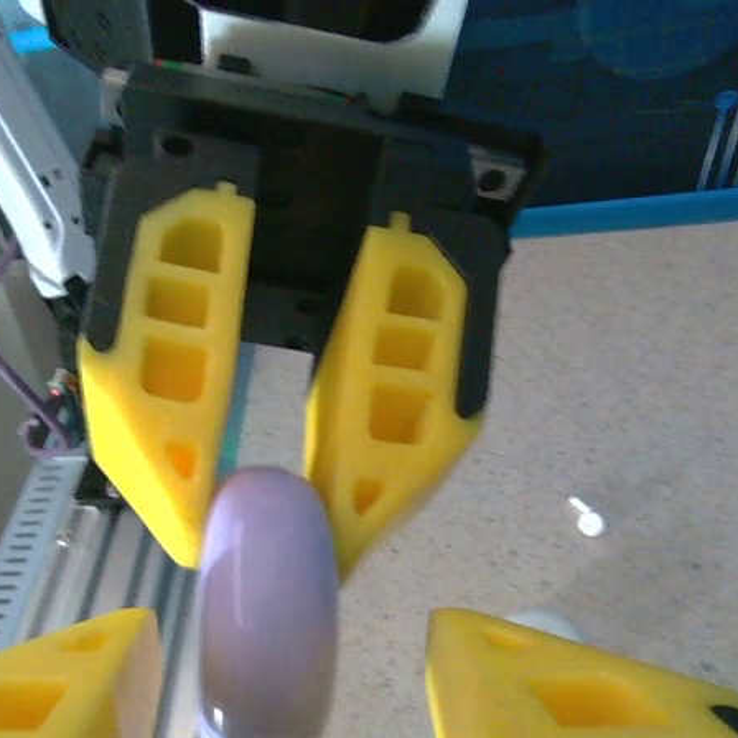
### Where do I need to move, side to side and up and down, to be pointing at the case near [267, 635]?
left: 0.1 in / up: 0.3 in

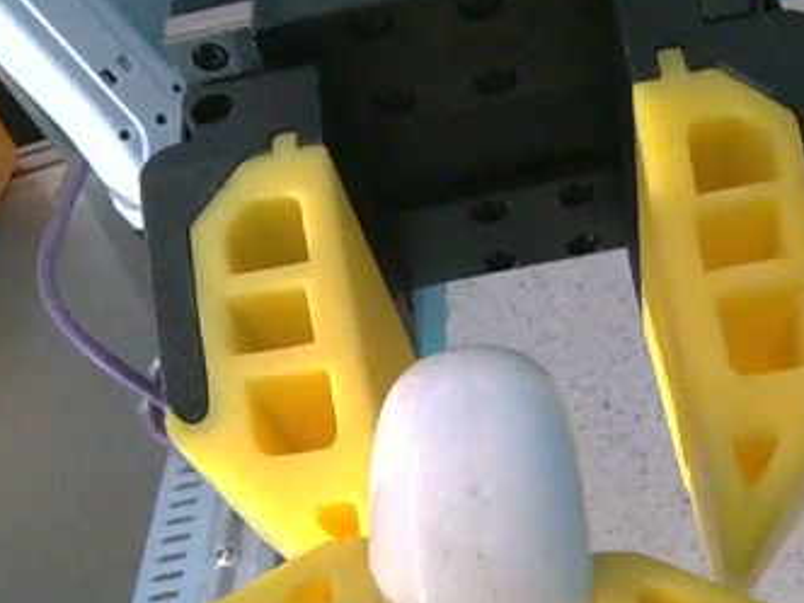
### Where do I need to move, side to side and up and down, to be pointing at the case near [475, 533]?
left: 0.1 in / up: 0.7 in

